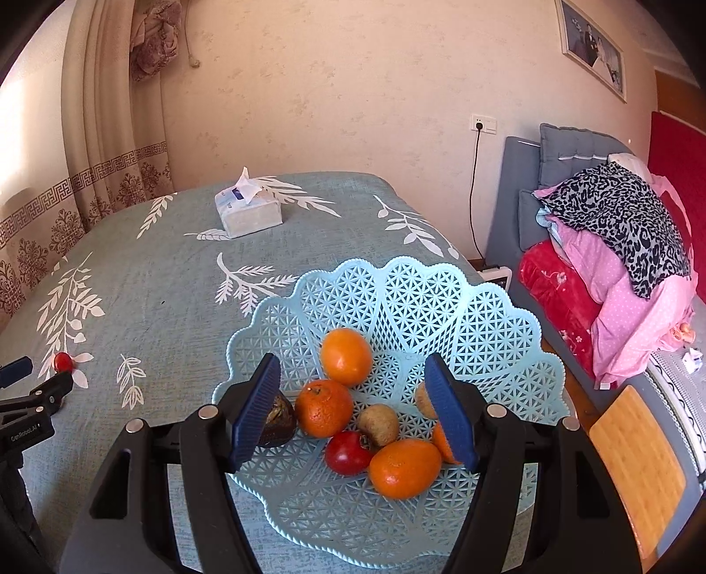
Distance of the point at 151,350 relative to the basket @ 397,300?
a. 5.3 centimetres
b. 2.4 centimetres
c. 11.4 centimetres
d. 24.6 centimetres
d. 24.6 centimetres
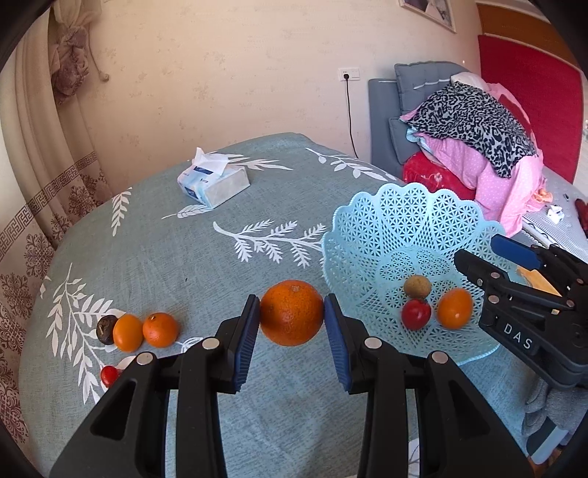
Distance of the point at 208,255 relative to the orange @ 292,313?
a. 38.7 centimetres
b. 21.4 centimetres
b. 21.4 centimetres
